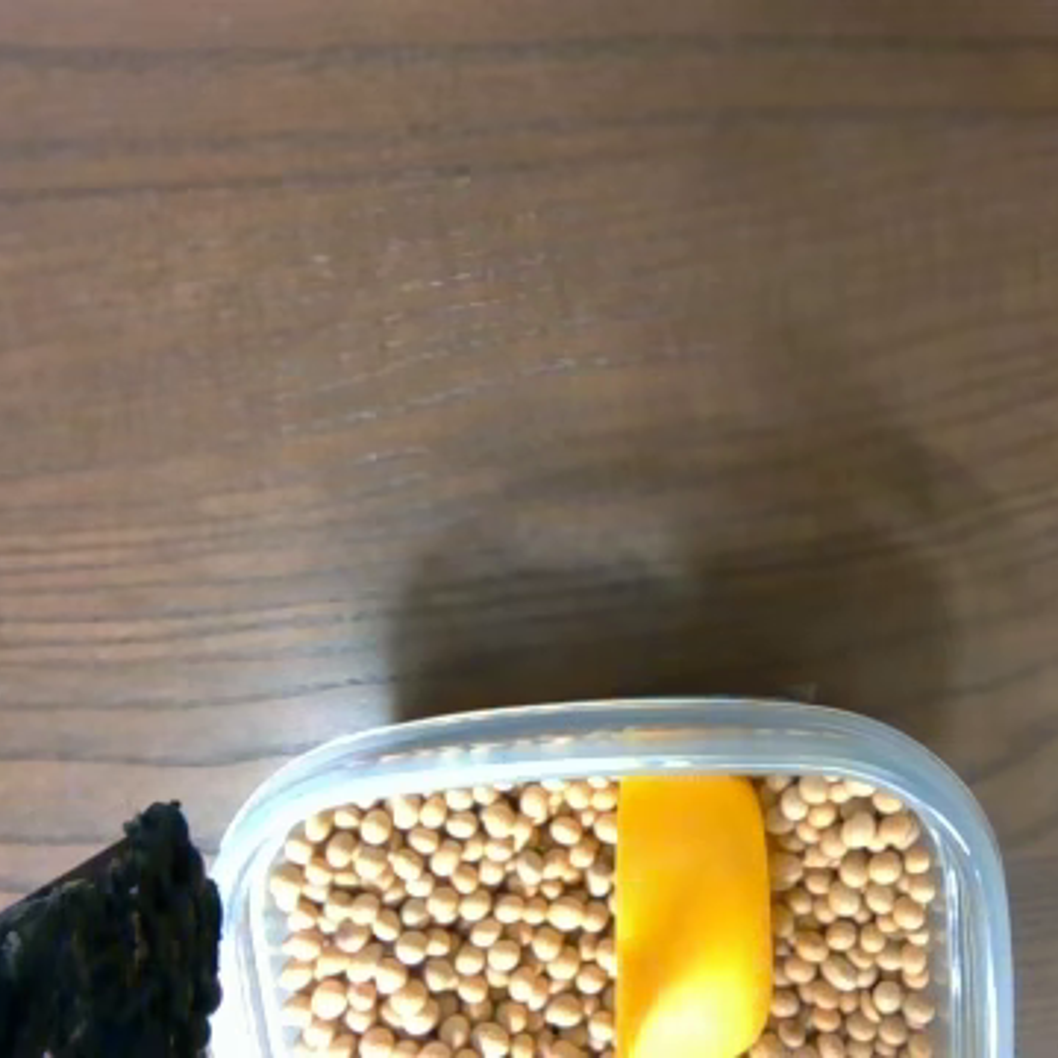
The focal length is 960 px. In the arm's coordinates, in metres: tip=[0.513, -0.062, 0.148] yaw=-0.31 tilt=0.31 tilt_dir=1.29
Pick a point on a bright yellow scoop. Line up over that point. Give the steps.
Bright yellow scoop: at (695, 856)
Spot straight below the gripper: (659, 591)
Offset right in the image ≈ 0.008 m
Offset up in the image ≈ -0.042 m
Image right, in the arm's axes = (cos(yaw), sin(yaw)) = (cos(-0.31), sin(-0.31)) = (0.952, -0.305)
Image up, in the arm's axes = (-sin(yaw), cos(yaw)) = (0.305, 0.952)
Move = offset right × image right + offset up × image up = 0.008 × (0.952, -0.305) + (-0.042) × (0.305, 0.952) = (-0.005, -0.042) m
Goal = tip + move = (0.513, -0.062) + (-0.005, -0.042) = (0.508, -0.104) m
Length of the move = √((-0.005)² + (-0.042)²) = 0.042 m
Lined up before moving (within 0.02 m)? 0.042 ≥ 0.02, so no
